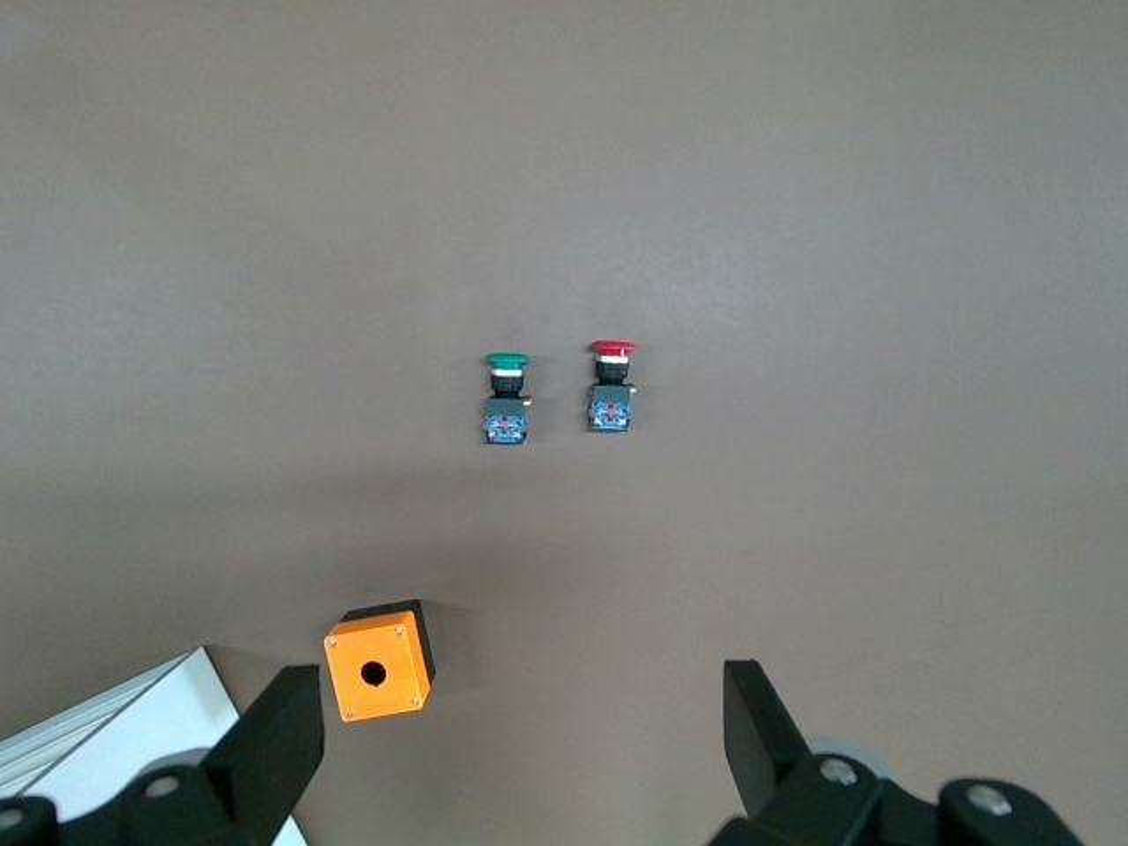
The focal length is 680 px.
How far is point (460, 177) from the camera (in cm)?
60.1
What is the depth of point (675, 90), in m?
0.592
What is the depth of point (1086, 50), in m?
0.587
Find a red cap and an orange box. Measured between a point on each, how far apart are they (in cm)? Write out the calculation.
Red cap: at (608, 348), depth ≈ 59.4 cm
Orange box: at (378, 651), depth ≈ 58.8 cm
Difference across the image ≈ 33.0 cm
Depth difference = 59.4 - 58.8 = 0.6 cm
Straight-line distance = sqrt(difference across the image^2 + depth difference^2) = sqrt(33.0^2 + 0.6^2) = 33.0 cm
